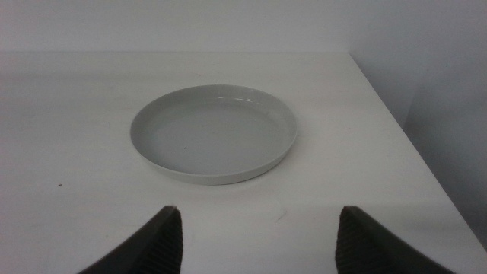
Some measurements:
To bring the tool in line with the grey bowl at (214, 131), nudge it left.
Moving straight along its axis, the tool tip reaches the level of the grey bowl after 0.287 metres.
